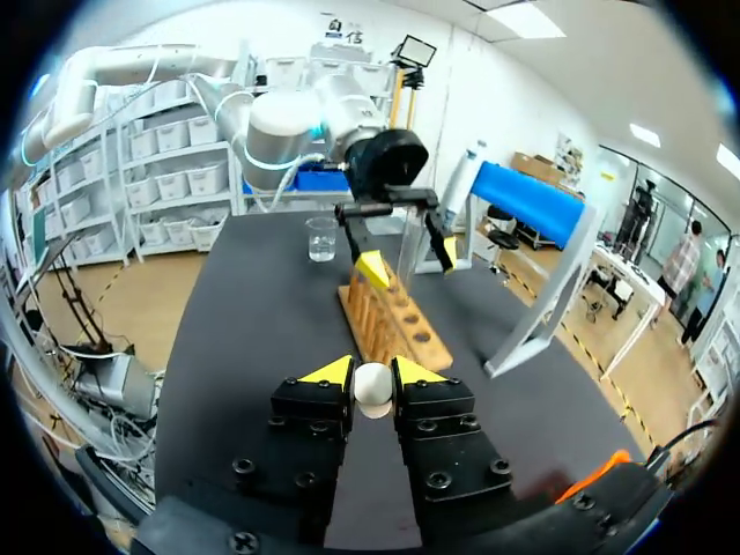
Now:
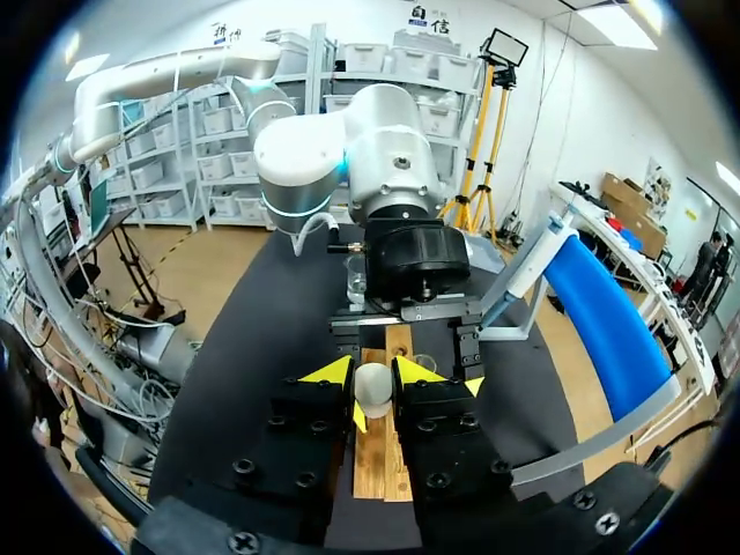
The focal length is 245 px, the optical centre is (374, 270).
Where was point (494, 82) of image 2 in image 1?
[403, 84]
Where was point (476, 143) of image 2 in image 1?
hidden
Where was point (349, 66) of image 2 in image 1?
[271, 80]
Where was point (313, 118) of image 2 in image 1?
[289, 93]
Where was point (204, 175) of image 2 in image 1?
[132, 202]
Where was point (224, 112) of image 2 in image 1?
[150, 134]
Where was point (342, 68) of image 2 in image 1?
[263, 82]
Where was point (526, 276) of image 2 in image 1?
[457, 196]
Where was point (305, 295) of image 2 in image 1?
[271, 263]
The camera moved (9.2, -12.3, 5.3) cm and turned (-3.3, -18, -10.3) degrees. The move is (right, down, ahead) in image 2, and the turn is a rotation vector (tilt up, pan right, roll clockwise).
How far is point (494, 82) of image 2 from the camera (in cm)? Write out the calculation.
Match in image 1: (403, 84)
Lens distortion: too large to triangulate
Estimated depth ≈ 132.1 cm
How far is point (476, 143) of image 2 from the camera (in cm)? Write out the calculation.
Match in image 1: hidden, so can't triangulate
Estimated depth ≈ 140.3 cm
